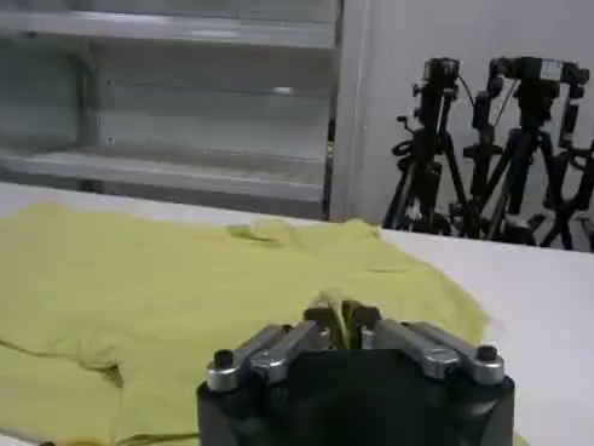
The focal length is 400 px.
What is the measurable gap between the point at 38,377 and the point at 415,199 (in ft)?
3.080

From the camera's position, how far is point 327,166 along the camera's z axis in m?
0.889

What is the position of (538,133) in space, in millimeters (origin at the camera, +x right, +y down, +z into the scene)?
(653, -240, 1027)

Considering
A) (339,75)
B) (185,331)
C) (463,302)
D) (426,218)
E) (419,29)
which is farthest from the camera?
(419,29)

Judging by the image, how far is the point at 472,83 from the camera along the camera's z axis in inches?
52.91

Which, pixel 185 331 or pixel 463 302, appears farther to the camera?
pixel 463 302

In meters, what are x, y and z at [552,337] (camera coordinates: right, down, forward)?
(0.195, 0.087, 0.287)

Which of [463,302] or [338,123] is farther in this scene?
[338,123]

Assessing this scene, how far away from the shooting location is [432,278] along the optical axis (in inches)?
14.03

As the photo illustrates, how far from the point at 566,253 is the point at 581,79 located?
0.813m

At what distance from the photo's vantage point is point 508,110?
4.006 feet

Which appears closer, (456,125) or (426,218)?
(426,218)

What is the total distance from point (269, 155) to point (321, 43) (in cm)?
51.1

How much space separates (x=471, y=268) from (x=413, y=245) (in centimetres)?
7.6

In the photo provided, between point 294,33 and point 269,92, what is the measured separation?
16.11 inches

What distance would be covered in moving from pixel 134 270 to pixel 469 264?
1.087ft

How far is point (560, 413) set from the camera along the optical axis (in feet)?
0.701

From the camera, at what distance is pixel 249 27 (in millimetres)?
949

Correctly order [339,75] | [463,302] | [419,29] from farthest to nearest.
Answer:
1. [419,29]
2. [339,75]
3. [463,302]

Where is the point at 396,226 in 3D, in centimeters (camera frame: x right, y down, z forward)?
(26.4, 0.8, 104.6)

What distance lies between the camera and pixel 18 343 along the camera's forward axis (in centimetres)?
26.4

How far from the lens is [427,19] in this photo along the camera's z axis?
1.321m

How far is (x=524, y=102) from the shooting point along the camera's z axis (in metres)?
1.013
